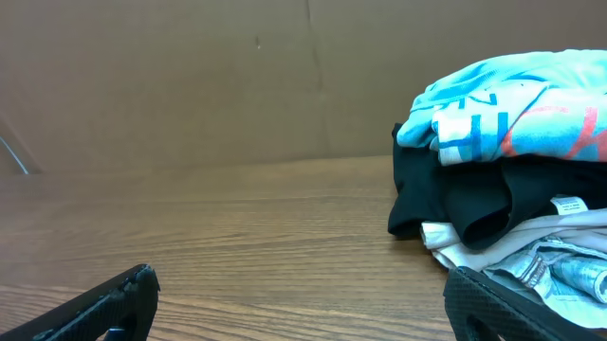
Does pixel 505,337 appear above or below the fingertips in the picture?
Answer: below
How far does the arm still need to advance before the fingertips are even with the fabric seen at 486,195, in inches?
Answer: approximately 6.8 inches
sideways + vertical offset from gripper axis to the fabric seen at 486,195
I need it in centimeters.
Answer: right 16.7 centimeters and down 6.6 centimeters
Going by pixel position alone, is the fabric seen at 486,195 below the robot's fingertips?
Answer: no
